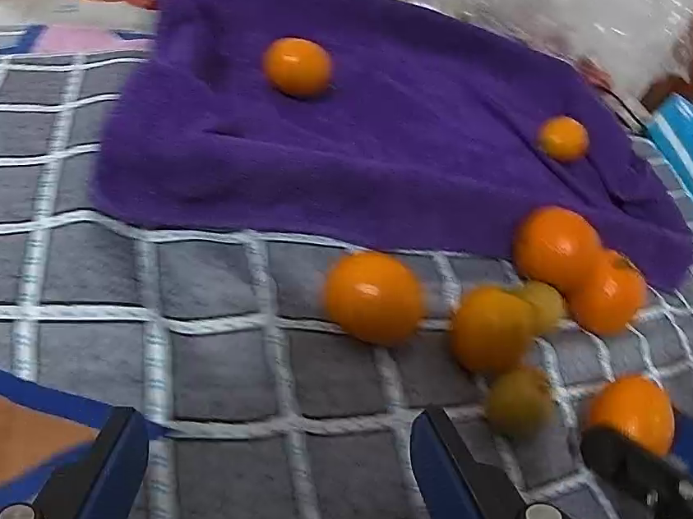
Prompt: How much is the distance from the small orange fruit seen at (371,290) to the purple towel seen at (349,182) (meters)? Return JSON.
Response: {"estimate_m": 0.045}

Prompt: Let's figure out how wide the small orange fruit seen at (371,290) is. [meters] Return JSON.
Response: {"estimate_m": 0.036}

